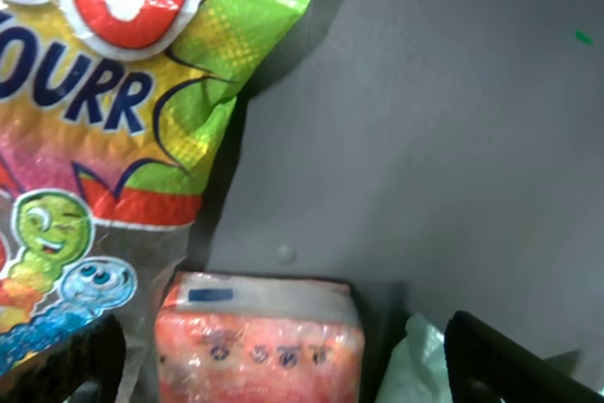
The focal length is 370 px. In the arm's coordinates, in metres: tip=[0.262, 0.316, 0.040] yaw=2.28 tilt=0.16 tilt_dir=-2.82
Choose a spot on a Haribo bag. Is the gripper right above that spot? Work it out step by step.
Haribo bag: pixel (80, 88)
Spot straight below the gripper: (283, 334)
Error right in the picture: about -0.040 m
Error up in the picture: about 0.061 m
Picture right, in the arm's axes = (cos(yaw), sin(yaw)) = (cos(2.28), sin(2.28)) = (-0.651, 0.759)
Picture up, in the arm's axes = (-sin(yaw), cos(yaw)) = (-0.759, -0.651)
Move = error right * picture right + error up * picture up = -0.040 * (-0.651, 0.759) + 0.061 * (-0.759, -0.651) = (-0.020, -0.070) m
Target = tip + move = (0.262, 0.316) + (-0.020, -0.070) = (0.242, 0.246) m
Distance to move = sqrt((-0.020)^2 + (-0.070)^2) = 0.073 m
Lined up (within 0.02 m)? 0.073 >= 0.02, so no
